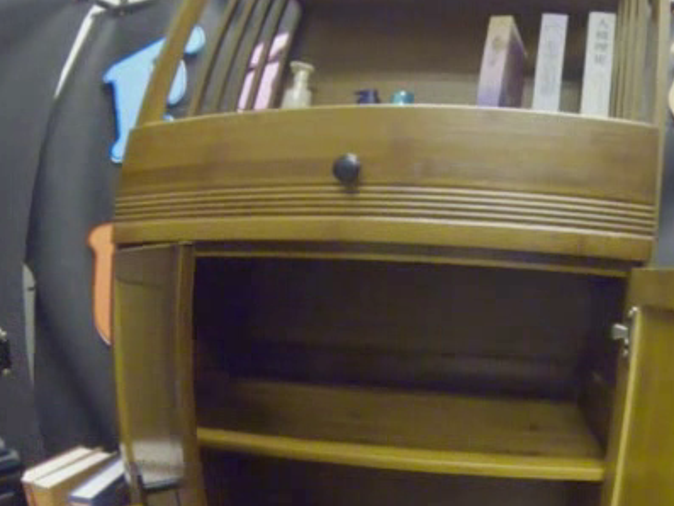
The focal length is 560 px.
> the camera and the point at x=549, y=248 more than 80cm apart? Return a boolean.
false
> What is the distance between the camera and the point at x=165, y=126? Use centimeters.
roughly 57.6cm
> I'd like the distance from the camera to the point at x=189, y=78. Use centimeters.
roughly 105.6cm
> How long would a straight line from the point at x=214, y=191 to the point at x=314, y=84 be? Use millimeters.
roughly 474mm
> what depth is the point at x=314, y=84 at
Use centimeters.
roughly 93.2cm
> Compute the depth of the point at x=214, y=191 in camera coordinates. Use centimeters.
roughly 54.4cm
